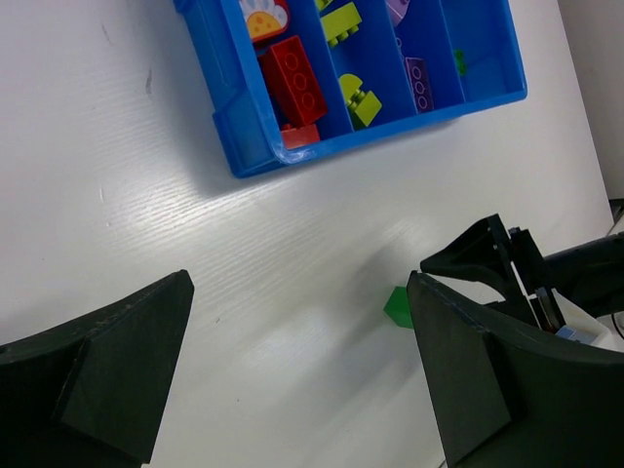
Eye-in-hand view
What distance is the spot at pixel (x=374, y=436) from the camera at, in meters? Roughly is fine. around 0.38 m
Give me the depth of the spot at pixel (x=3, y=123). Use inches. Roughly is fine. around 9 in
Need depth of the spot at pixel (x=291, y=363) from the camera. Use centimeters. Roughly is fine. around 33 cm
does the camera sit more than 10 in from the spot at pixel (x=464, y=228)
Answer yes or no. yes
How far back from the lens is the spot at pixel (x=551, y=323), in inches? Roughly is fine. around 11 in
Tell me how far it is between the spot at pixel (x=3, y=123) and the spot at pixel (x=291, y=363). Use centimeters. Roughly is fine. around 27 cm
